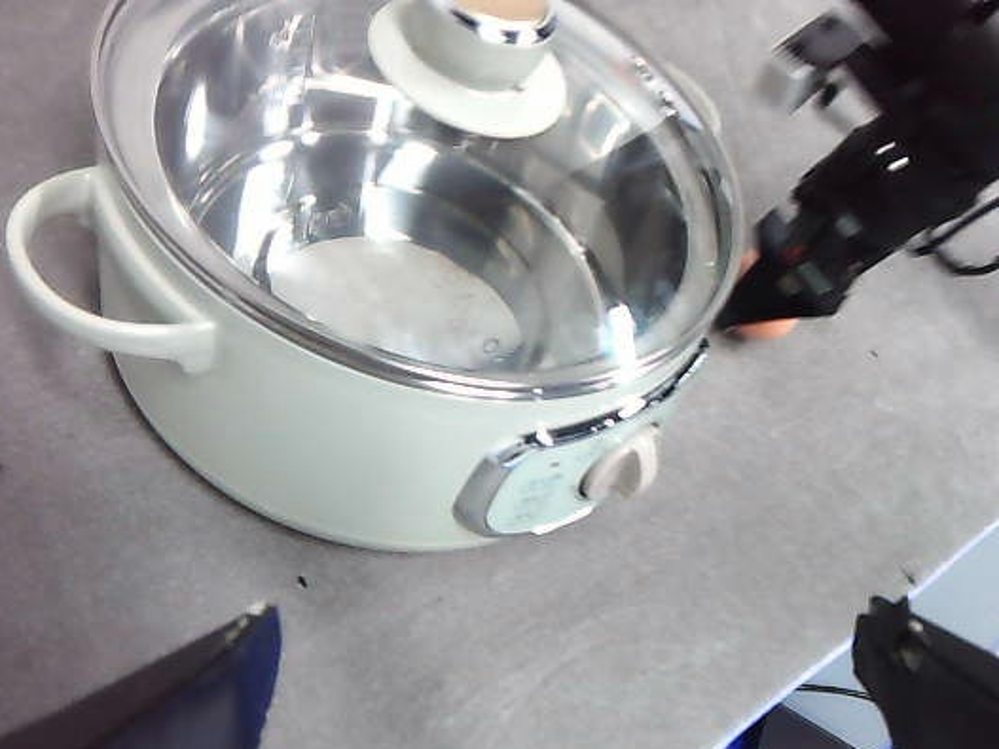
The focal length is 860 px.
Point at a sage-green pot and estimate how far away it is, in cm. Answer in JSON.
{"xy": [294, 437], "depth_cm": 28.8}
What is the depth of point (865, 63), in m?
0.38
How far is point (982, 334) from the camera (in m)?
0.62
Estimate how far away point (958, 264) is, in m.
0.66
